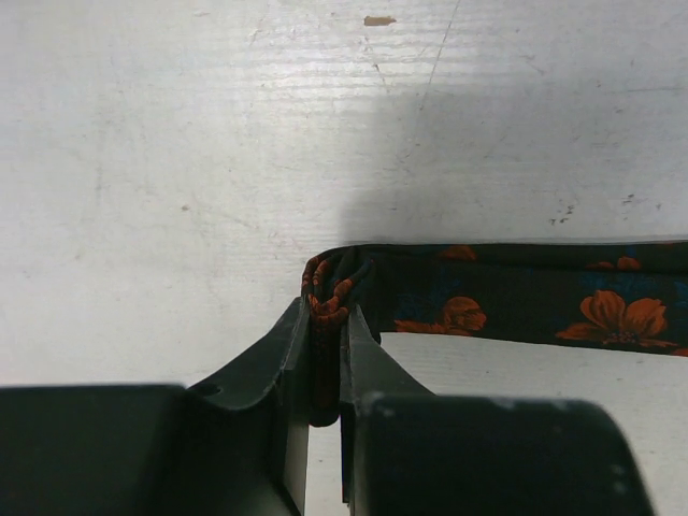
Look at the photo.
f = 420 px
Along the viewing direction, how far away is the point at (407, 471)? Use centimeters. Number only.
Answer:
3.0
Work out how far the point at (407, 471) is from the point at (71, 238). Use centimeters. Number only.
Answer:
25.2
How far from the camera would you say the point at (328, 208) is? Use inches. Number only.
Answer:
7.8
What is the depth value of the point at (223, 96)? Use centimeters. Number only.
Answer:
18.9
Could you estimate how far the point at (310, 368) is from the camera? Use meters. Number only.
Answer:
0.126
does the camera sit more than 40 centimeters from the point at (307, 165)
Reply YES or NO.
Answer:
NO
